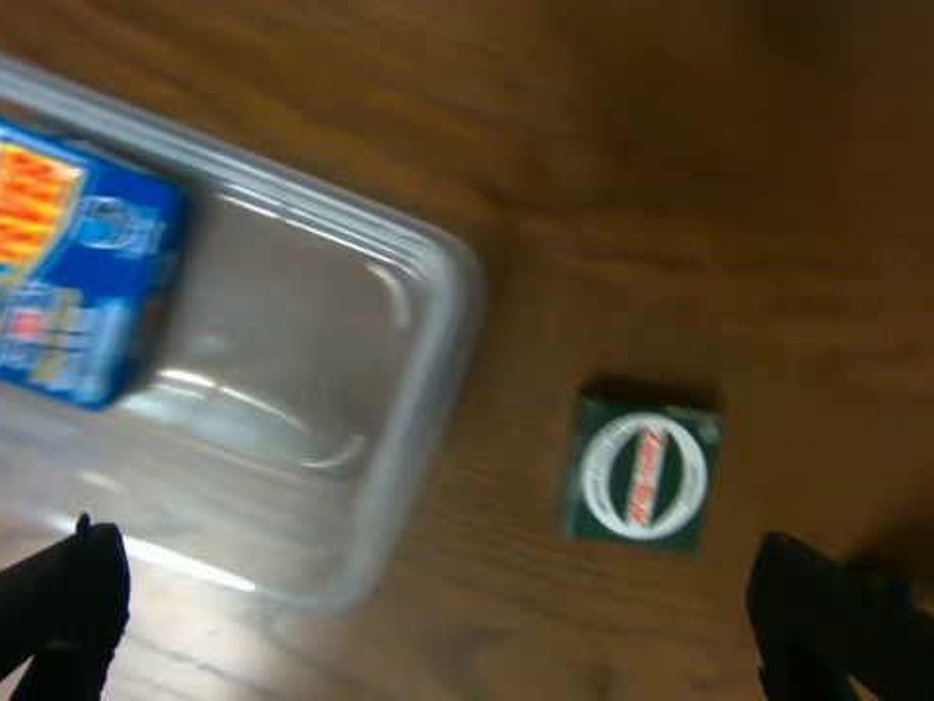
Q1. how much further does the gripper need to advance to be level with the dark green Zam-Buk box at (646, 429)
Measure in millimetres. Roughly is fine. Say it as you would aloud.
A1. one hundred sixty-eight millimetres

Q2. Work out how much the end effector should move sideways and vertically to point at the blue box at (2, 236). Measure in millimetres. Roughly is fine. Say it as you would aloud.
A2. left one hundred eighty millimetres, up five millimetres

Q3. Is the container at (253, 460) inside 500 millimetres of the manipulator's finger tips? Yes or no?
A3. yes

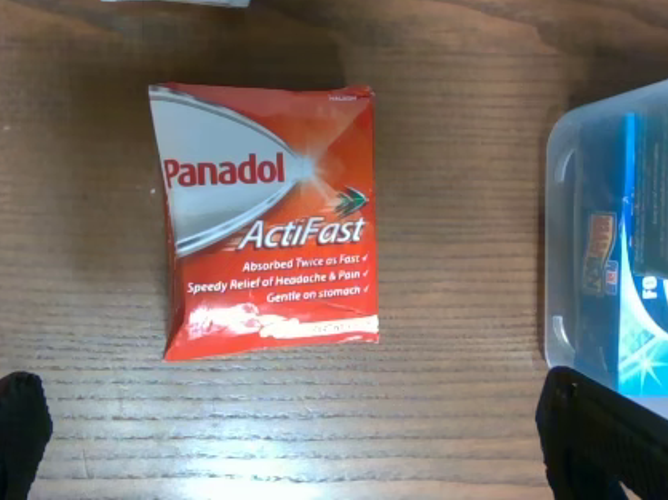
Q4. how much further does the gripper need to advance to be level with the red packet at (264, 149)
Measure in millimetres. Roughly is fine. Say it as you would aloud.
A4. seventy-six millimetres

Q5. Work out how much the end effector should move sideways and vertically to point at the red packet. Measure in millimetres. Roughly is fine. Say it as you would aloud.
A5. left four millimetres, up twenty-one millimetres

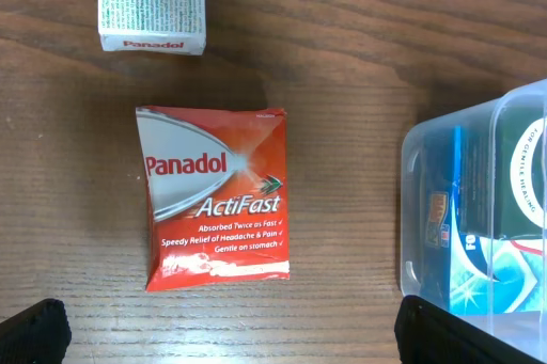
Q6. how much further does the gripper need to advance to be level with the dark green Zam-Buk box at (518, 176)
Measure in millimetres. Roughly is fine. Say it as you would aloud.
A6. seventy-two millimetres

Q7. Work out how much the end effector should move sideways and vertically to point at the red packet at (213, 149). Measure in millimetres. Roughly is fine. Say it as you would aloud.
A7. left four millimetres, up twenty-one millimetres

